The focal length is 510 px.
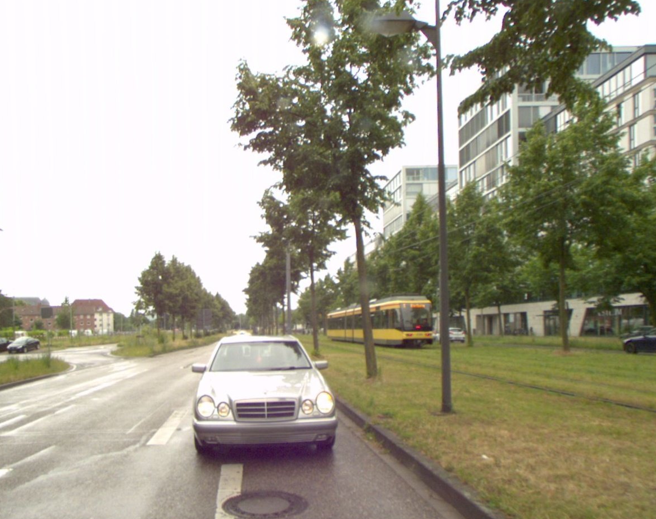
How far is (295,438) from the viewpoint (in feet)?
19.6

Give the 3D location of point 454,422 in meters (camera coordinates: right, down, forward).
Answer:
(1.82, 2.44, 7.76)

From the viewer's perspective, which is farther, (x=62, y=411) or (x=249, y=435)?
(x=62, y=411)

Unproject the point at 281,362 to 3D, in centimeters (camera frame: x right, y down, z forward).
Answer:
(-82, 173, 841)

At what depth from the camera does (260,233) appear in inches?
970

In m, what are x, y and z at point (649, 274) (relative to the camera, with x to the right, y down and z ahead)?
(19.71, 1.27, 36.26)

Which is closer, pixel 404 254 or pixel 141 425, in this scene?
pixel 141 425

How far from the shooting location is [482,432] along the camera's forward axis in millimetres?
7241

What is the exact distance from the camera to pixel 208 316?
2956 inches

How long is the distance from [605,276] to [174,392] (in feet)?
101

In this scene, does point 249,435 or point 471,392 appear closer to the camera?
point 249,435

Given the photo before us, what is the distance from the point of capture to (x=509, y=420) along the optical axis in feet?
27.9

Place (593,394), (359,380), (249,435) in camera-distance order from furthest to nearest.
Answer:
(359,380), (593,394), (249,435)

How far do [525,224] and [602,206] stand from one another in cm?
386

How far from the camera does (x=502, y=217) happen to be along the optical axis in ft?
89.8

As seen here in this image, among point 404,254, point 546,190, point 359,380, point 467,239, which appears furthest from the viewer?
point 404,254

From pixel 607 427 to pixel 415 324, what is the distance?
2512 centimetres

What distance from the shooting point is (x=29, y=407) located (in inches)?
411

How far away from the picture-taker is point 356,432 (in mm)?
7689

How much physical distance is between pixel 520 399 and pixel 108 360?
79.9 ft

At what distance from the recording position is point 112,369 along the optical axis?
2165 centimetres

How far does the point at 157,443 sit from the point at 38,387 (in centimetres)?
1042

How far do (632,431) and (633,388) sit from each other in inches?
207
